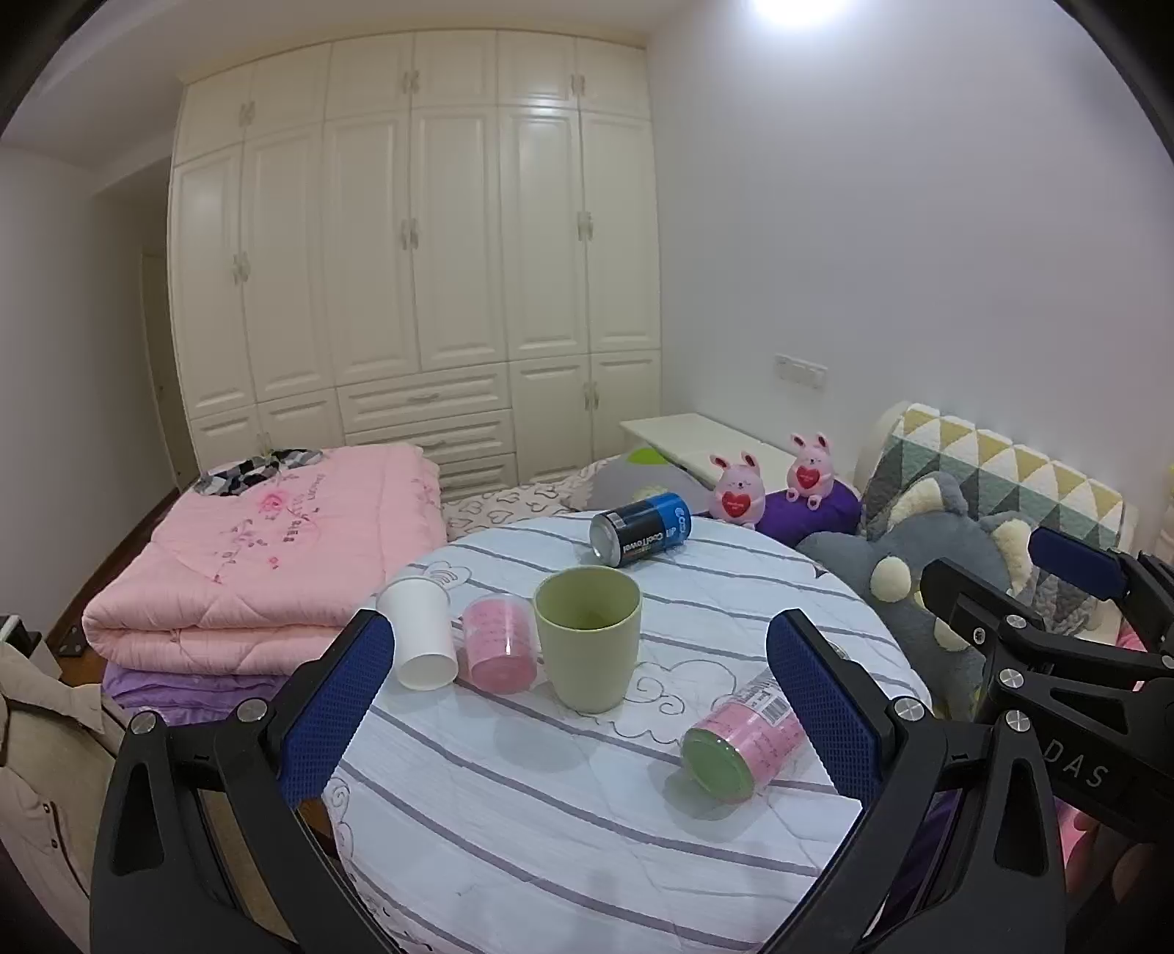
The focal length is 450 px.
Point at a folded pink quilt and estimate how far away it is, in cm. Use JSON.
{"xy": [272, 558], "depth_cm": 80.1}
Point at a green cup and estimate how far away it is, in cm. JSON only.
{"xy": [589, 637], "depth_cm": 28.3}
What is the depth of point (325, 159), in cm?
134.8
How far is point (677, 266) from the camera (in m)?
1.92
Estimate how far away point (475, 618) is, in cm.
36.0
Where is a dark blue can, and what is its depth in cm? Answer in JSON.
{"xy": [640, 528], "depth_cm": 50.3}
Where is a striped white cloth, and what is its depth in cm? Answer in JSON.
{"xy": [558, 837], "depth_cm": 22.1}
